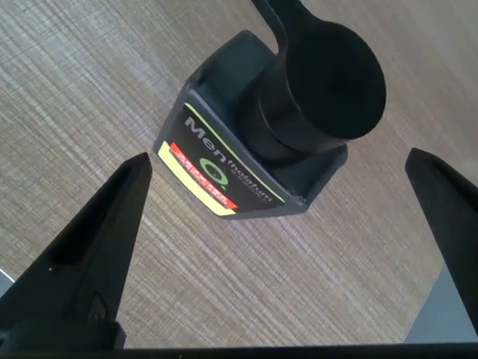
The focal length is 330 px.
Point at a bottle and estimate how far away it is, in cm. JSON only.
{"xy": [271, 110], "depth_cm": 9.1}
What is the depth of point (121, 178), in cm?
10.3
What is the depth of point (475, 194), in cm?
9.2
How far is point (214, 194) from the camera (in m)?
0.167
